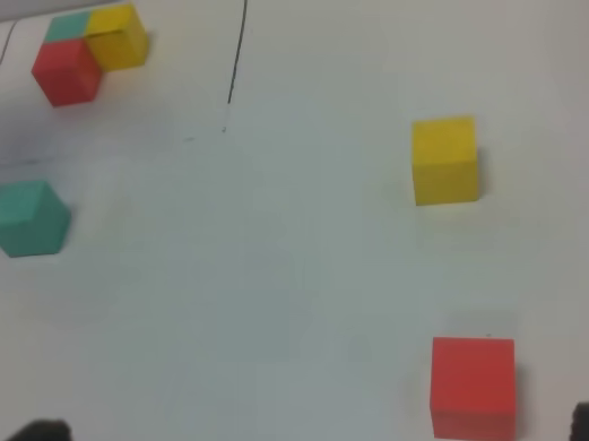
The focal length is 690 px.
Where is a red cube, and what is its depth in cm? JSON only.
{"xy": [473, 387], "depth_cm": 31.2}
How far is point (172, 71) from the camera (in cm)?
56.2
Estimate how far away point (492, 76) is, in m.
0.48
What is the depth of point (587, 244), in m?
0.39
